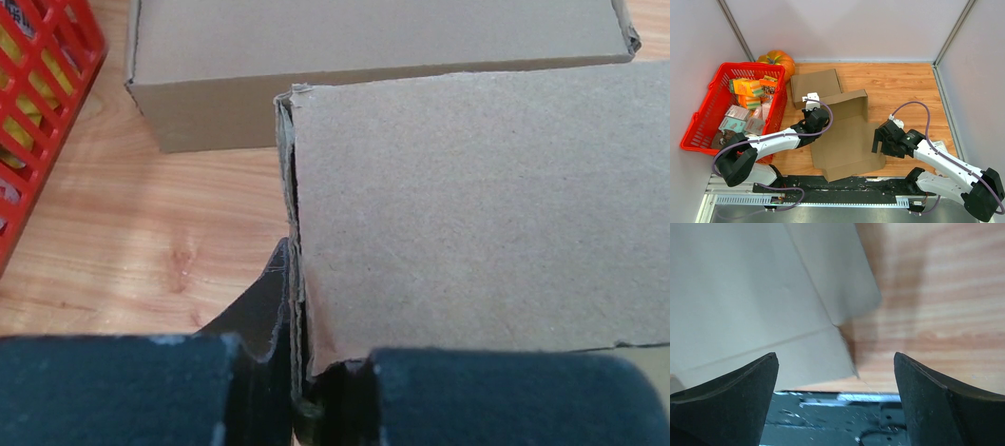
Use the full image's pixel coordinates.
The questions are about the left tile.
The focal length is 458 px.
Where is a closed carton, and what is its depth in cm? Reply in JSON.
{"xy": [374, 36], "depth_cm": 23.6}
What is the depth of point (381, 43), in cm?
23.5
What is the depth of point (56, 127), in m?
0.269
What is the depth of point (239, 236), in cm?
26.6
